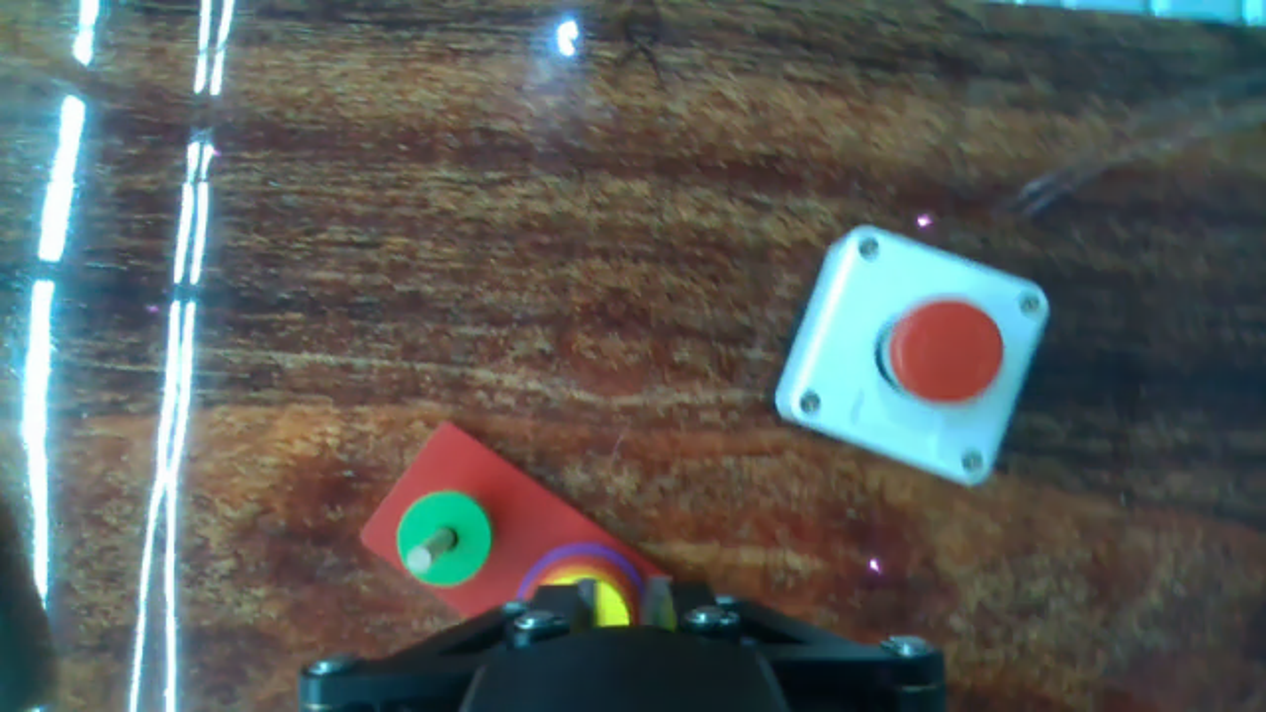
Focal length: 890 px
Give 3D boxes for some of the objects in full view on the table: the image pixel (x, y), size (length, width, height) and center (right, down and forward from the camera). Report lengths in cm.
1. white box red button: [918, 355], [7.3, 7.1, 9.5], [9.4, -0.1, 31.7] cm

